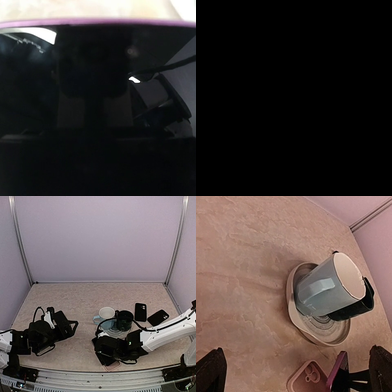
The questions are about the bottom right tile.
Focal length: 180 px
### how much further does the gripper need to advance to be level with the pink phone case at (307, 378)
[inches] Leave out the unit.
3.6

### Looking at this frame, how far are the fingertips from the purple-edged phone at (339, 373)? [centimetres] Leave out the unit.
12.4

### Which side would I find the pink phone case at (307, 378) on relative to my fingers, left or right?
right

